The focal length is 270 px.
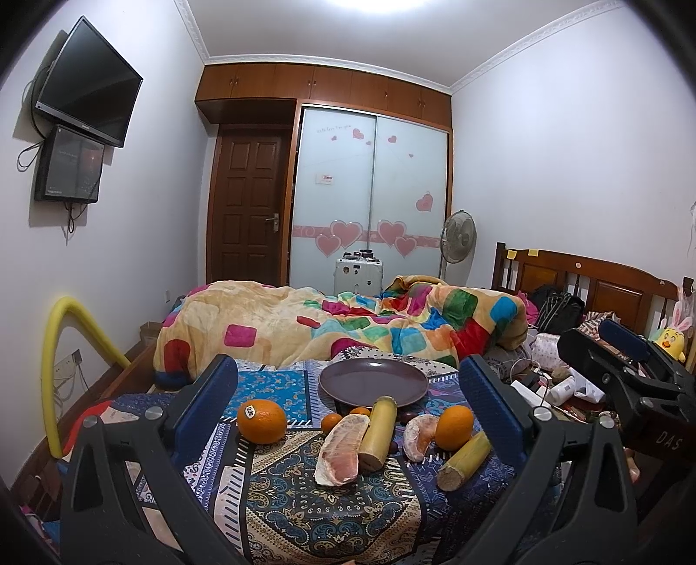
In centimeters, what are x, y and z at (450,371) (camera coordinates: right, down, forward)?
(21.5, 19.5, 51.6)

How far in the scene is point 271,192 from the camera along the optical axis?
8.761ft

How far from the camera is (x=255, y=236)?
271.5 centimetres

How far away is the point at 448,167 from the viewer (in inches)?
92.45

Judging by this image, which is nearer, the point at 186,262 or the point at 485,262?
the point at 485,262

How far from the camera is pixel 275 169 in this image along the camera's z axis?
263.3 centimetres

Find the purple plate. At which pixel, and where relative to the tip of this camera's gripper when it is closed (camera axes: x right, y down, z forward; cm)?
(373, 381), offset (4.5, 15.3, 33.6)

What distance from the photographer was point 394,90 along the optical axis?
2117 millimetres

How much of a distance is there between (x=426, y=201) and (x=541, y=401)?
2.125 metres

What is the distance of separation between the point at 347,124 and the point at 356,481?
251.1 cm

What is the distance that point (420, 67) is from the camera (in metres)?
1.909

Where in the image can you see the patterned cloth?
(331,513)

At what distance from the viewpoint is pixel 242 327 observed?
0.739 metres

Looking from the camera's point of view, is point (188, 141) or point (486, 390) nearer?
point (486, 390)

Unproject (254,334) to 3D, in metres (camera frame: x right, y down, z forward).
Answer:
(-0.269, 0.154, 0.719)

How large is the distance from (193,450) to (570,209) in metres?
1.735

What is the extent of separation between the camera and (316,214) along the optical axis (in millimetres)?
2248

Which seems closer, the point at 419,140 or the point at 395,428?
the point at 395,428

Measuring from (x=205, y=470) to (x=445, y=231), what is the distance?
2.003m
